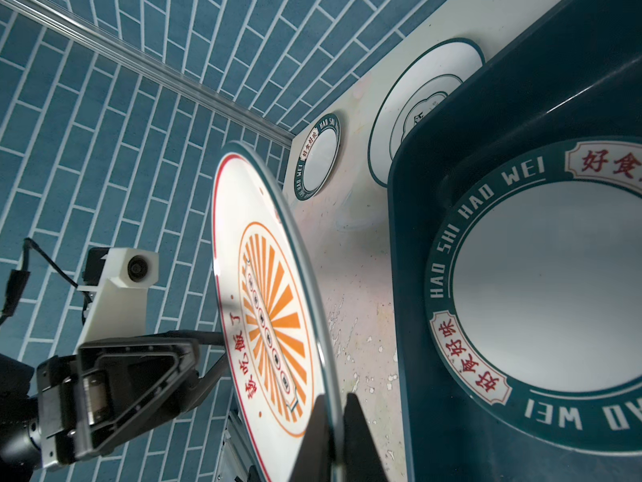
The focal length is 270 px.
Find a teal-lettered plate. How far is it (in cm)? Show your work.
Position in the image: (566, 285)
Edges: (568, 140), (568, 447)
Size in pixels = 447 − 140 = 307 px
True size ≈ 17.6 cm
Depth = focal length × true size ÷ size in pixels = 270 × 17.6 ÷ 307 = 15.5 cm
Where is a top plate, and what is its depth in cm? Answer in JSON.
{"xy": [454, 59], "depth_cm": 34.0}
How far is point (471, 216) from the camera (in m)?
0.227
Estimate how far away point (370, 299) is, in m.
0.375
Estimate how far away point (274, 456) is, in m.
0.153
